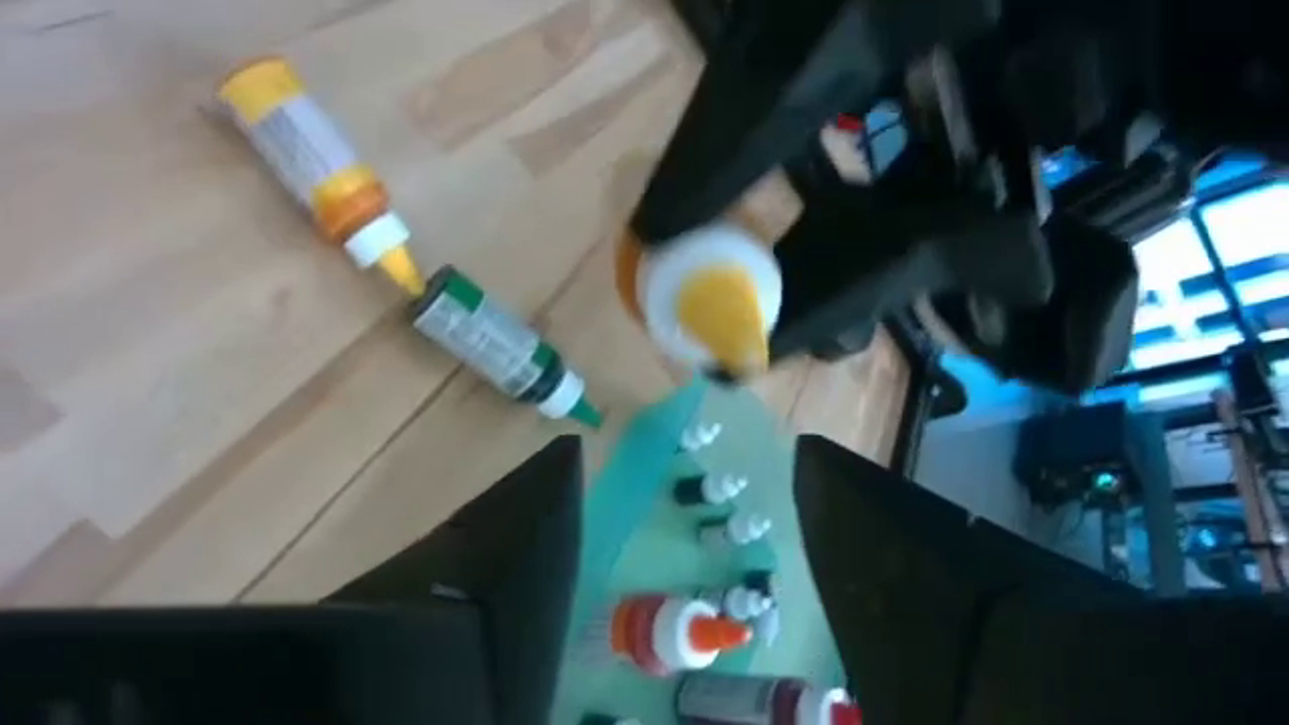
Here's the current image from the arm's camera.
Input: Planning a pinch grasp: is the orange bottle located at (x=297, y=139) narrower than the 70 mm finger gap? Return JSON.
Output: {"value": true}
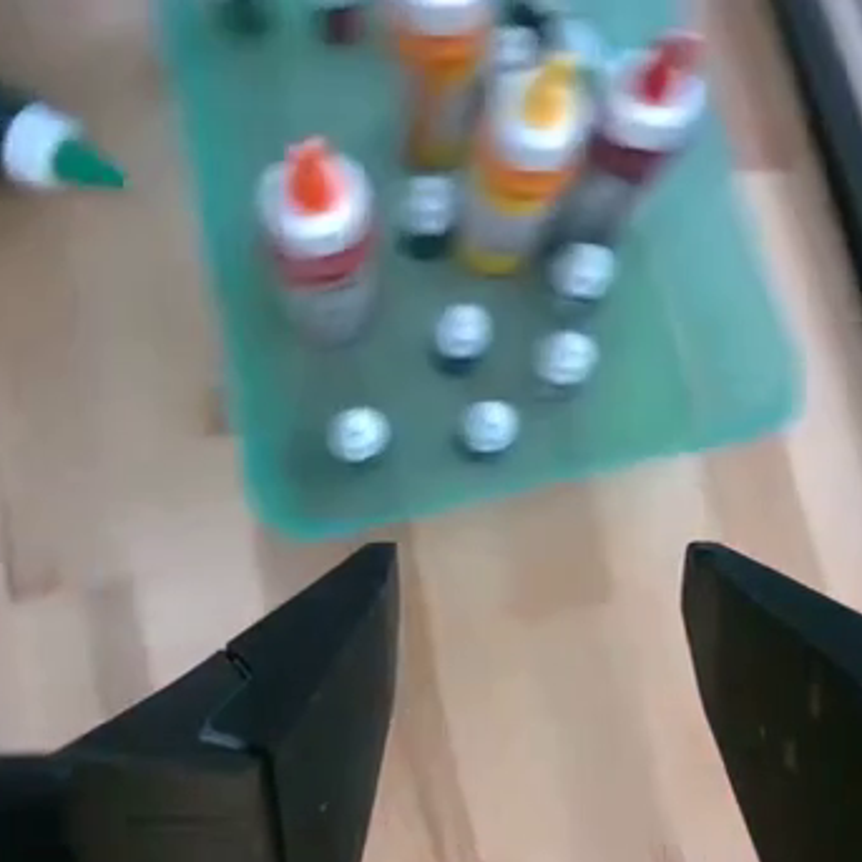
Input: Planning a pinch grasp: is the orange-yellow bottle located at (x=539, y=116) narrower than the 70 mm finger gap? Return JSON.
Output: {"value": true}
